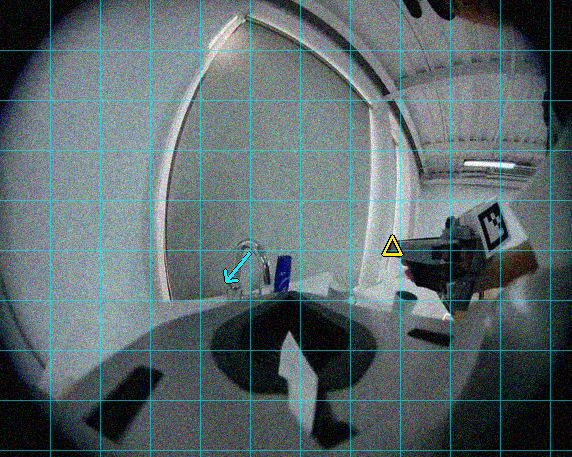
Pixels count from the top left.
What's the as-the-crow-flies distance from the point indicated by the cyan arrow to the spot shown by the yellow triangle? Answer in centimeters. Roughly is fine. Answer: 58 centimetres.
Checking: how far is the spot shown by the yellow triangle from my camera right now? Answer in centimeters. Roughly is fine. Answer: 18 centimetres.
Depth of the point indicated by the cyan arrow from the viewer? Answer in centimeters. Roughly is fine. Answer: 52 centimetres.
